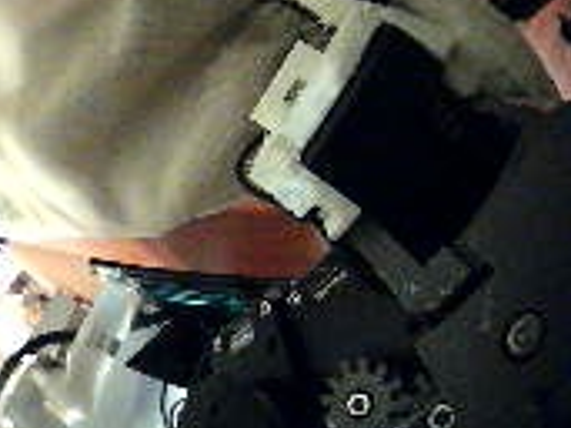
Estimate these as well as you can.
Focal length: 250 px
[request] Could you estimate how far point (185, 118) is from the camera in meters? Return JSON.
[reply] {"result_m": 0.090}
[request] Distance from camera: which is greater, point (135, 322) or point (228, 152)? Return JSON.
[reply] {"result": "point (135, 322)"}
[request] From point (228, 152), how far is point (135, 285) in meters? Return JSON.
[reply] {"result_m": 0.501}
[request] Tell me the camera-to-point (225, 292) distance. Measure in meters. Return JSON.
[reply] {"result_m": 0.430}
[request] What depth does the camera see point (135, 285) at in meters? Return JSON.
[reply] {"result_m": 0.473}
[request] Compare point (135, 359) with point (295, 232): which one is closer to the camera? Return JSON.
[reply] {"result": "point (295, 232)"}
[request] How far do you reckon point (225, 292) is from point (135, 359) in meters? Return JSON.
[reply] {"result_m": 0.312}
